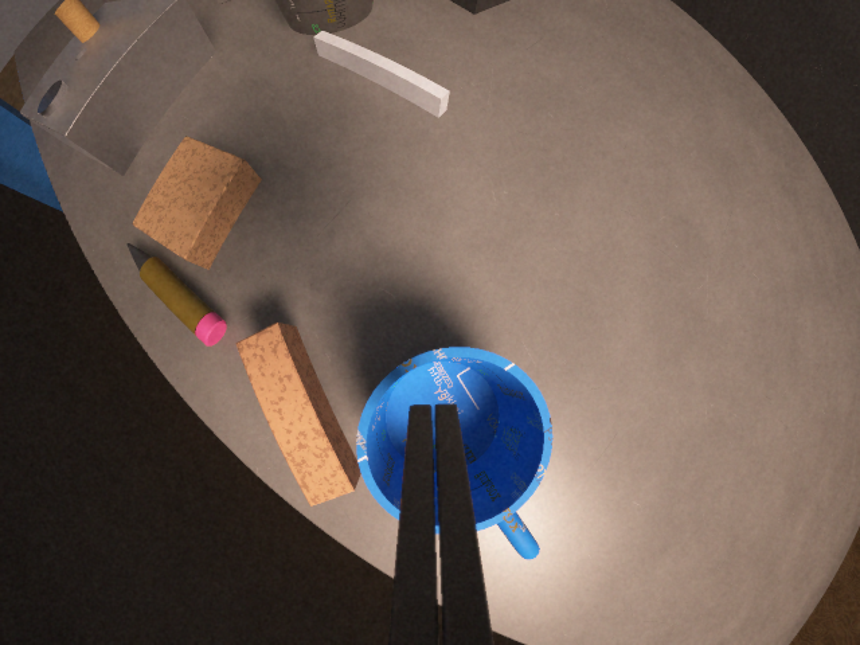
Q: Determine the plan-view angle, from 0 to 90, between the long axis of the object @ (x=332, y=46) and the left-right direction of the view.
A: 37 degrees.
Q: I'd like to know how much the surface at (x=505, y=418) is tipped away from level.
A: 83 degrees.
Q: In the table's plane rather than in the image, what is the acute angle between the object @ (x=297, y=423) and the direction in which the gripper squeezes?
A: 68 degrees.
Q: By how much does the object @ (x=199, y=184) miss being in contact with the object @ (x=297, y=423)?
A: 6 centimetres.
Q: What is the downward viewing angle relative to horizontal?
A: 84 degrees.
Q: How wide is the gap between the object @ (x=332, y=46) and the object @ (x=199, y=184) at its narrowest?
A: 10 centimetres.
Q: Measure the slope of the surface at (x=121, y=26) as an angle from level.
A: 0 degrees.
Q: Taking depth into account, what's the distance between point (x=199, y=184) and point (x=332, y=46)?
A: 13 centimetres.
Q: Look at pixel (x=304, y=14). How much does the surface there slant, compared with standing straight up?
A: 7 degrees.
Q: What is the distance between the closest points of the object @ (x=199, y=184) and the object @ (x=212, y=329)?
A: 1 centimetre.
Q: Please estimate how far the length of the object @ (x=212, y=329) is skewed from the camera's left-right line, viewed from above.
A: 35 degrees.
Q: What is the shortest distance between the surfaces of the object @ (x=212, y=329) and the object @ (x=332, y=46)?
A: 17 centimetres.
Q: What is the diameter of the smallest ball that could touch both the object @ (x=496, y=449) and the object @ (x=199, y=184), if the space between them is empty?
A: 12 centimetres.
